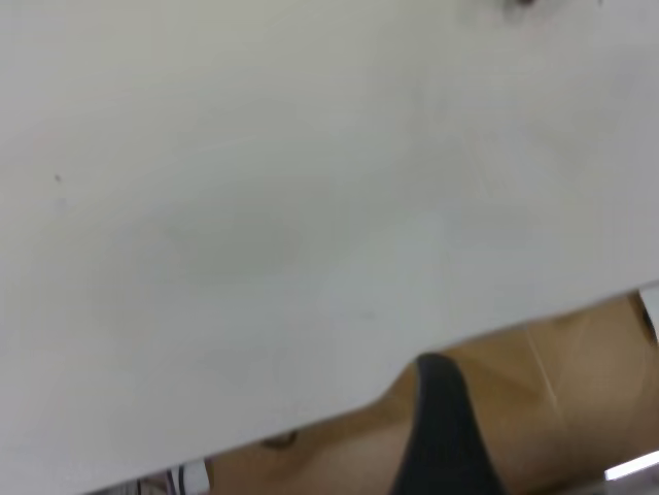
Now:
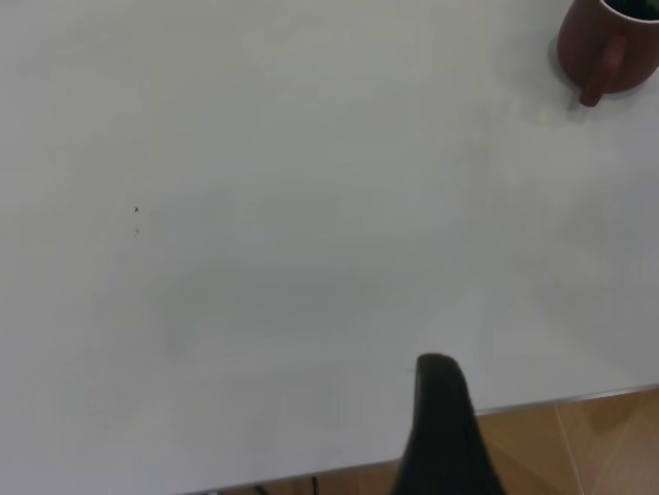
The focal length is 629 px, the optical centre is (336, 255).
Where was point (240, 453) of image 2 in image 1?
[209, 424]
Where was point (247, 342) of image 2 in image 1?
[201, 312]
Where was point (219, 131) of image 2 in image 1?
[138, 86]
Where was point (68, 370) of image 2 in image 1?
[16, 365]
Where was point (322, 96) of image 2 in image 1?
[245, 34]
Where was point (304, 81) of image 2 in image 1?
[223, 20]
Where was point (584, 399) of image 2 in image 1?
[544, 323]
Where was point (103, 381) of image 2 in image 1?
[55, 371]
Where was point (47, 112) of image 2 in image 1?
out of view
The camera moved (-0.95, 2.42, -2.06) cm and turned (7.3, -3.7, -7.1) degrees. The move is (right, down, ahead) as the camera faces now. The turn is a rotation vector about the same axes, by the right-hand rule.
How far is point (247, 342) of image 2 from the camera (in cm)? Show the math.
Match in image 1: (201, 312)
Lens distortion: small
With the camera's turn undone = (201, 312) rotated by (-7.3, 3.7, 7.1) degrees = (230, 378)
Shift in y = 378 - 342 = 36 px
Pixels from centre = 378 - 255 = 123 px
Depth = (focal length * move down - pixels from centre * move ahead) / shift = (629 * 2.42 - 123 * (-2.06)) / 36 = (1522.18 - (-253.38)) / 36 = 1775.56 / 36 = 49.3 cm
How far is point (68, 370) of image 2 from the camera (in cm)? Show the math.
Match in image 1: (16, 365)
Lens distortion: small
With the camera's turn undone = (16, 365) rotated by (-7.3, 3.7, 7.1) degrees = (42, 407)
Shift in y = 407 - 370 = 37 px
Pixels from centre = 407 - 255 = 152 px
Depth = (focal length * move down - pixels from centre * move ahead) / shift = (629 * 2.42 - 152 * (-2.06)) / 37 = (1522.18 - (-313.12)) / 37 = 1835.3 / 37 = 49.6 cm
